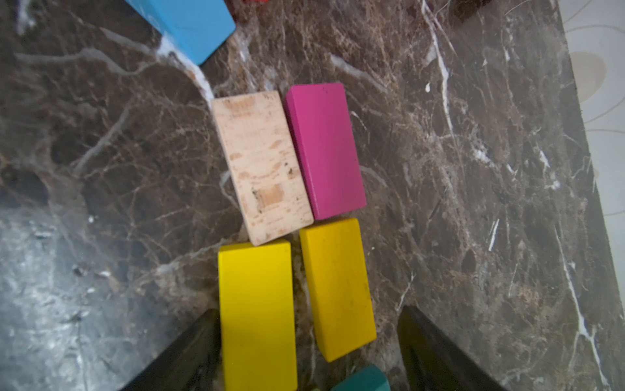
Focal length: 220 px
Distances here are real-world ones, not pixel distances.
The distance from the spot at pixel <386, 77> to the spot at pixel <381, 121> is 28 mm.
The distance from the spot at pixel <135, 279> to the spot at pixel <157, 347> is 28 mm.
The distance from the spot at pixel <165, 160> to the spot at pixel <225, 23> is 65 mm.
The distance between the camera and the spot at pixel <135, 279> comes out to 89 mm.
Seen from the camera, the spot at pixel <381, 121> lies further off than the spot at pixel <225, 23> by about 36 mm.
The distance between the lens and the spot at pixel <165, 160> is 94 mm.
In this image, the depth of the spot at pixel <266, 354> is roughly 92 mm.
